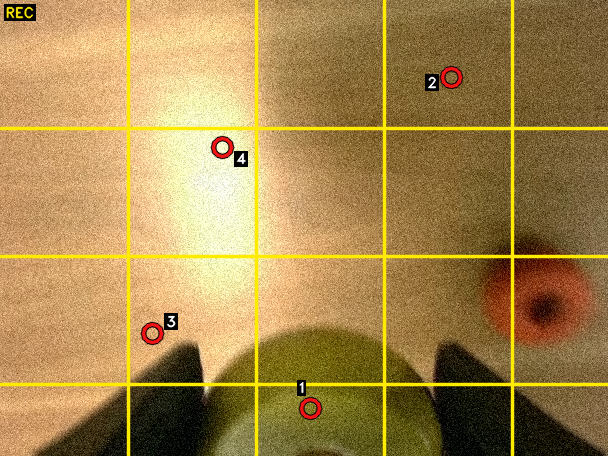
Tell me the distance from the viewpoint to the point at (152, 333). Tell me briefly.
Approximately 215 mm.

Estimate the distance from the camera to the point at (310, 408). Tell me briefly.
Somewhere near 81 mm.

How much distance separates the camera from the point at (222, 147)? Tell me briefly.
Its depth is about 178 mm.

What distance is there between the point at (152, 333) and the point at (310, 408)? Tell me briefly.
It comes to 154 mm.

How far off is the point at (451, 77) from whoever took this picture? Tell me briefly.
About 167 mm.

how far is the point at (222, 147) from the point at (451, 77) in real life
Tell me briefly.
My estimate is 92 mm.

